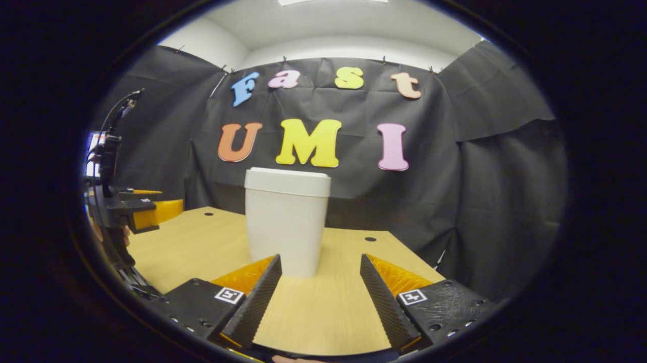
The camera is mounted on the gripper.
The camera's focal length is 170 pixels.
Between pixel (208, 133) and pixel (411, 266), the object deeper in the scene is pixel (208, 133).
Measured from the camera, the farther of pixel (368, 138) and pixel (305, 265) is pixel (368, 138).
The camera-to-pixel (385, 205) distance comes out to 813 mm.
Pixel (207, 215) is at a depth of 702 mm.
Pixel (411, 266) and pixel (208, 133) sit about 1401 mm from each other.
